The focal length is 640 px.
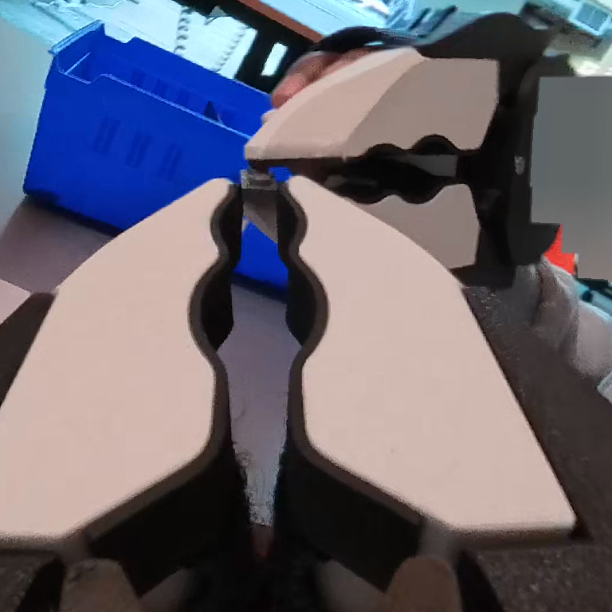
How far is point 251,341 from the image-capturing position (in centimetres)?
43.5

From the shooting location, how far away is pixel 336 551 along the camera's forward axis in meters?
0.078

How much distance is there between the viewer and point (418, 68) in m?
0.163

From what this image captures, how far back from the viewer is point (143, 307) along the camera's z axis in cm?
9.1

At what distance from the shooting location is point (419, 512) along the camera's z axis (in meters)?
0.069

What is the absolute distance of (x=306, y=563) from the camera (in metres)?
0.279

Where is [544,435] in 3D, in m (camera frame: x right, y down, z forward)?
(0.026, 0.014, 0.077)

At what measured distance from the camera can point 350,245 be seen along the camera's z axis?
105 millimetres

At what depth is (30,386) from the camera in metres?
0.080

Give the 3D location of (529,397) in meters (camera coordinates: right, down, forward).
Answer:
(0.026, 0.010, 0.082)

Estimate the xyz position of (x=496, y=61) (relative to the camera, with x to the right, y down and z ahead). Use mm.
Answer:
(56, -74, 188)

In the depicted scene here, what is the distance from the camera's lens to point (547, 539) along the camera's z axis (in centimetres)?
6.8
